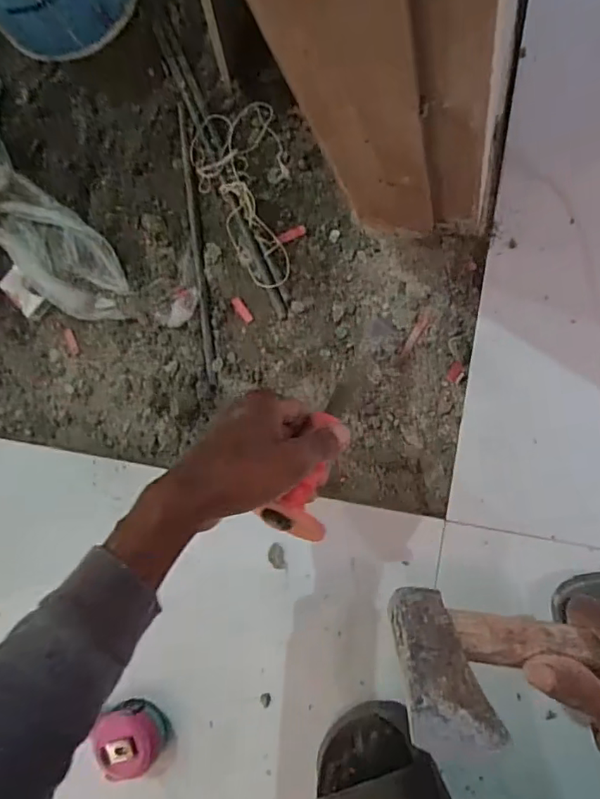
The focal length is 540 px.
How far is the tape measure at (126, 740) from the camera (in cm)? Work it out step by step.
Edges: (89, 737), (172, 737)
Physical size ≈ 8.3 cm
Size in pixels = 172 - 89 = 83 px
Depth = focal length · physical size / size in pixels = 540 · 8.3 / 83 = 54.0 cm
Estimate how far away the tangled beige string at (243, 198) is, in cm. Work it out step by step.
Edges: (250, 103), (258, 286)
Physical size ≈ 18.7 cm
Size in pixels = √((258 - 250)² + (286 - 103)²) = 183 px
Depth = focal length · physical size / size in pixels = 540 · 18.7 / 183 = 55.2 cm
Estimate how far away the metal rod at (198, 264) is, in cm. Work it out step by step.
Edges: (180, 101), (213, 391)
Physical size ≈ 30.8 cm
Size in pixels = √((213 - 180)² + (391 - 101)²) = 292 px
Depth = focal length · physical size / size in pixels = 540 · 30.8 / 292 = 57.0 cm
